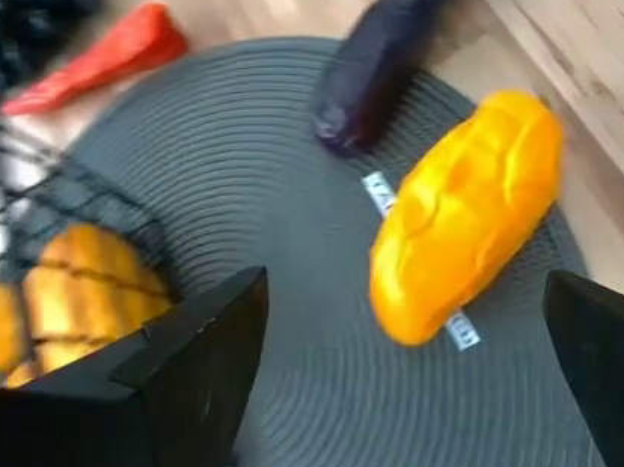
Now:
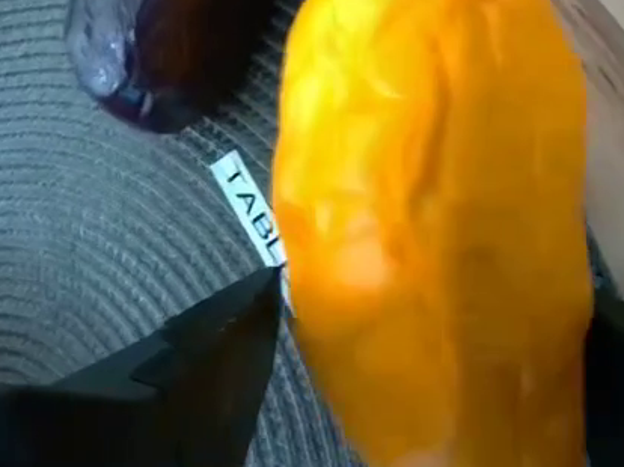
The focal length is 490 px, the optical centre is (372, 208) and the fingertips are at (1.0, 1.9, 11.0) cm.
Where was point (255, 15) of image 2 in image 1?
[393, 104]
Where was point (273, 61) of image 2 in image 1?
[401, 127]
